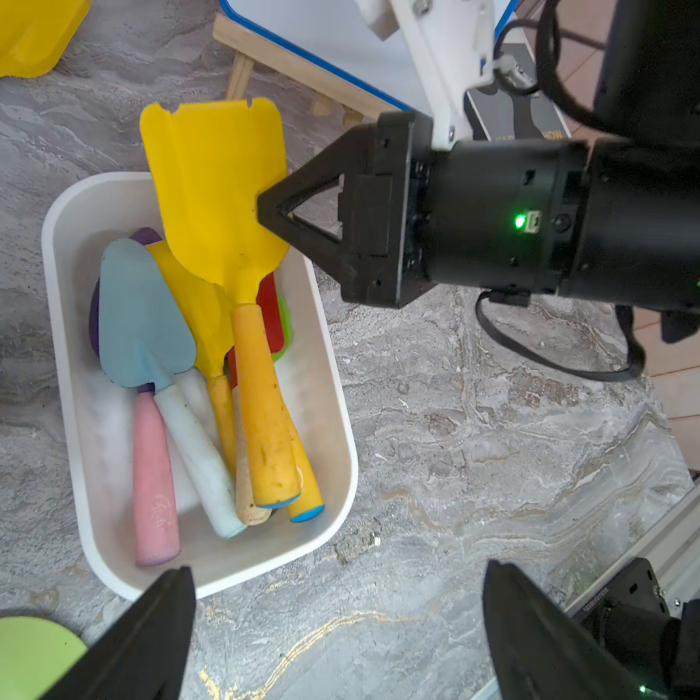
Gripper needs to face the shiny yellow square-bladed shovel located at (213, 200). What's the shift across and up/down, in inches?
2.5 inches left; 2.6 inches up
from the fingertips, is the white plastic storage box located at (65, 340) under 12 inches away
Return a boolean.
true
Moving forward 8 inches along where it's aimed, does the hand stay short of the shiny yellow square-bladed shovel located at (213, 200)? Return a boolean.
false
